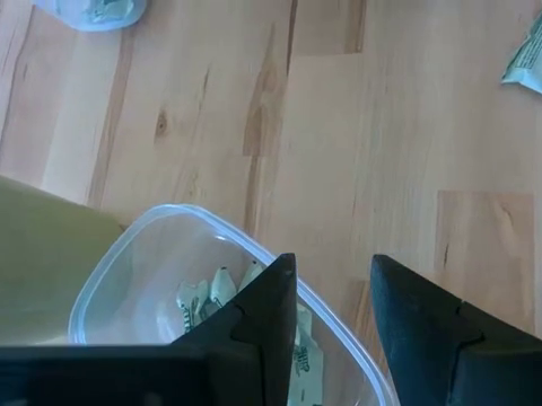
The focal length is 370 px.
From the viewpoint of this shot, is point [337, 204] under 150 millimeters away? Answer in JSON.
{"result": false}
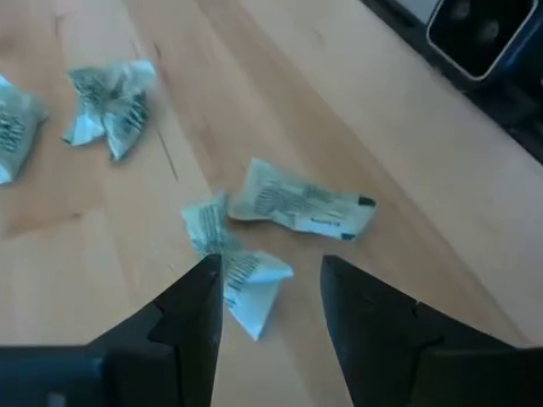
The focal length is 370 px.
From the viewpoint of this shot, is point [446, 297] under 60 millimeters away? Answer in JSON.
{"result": false}
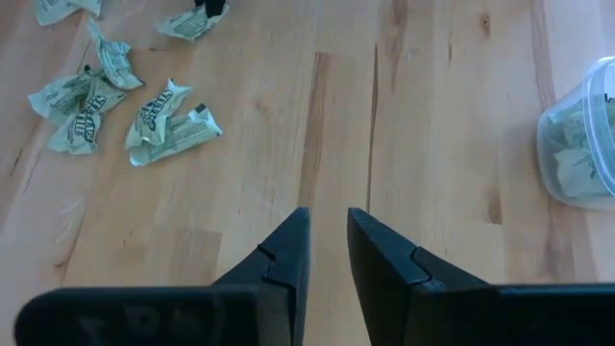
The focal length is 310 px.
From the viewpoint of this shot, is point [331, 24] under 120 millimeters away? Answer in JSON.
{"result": false}
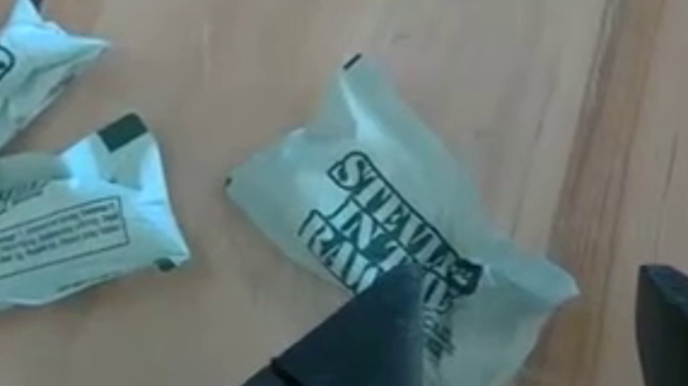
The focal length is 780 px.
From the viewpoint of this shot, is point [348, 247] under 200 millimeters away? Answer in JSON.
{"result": true}
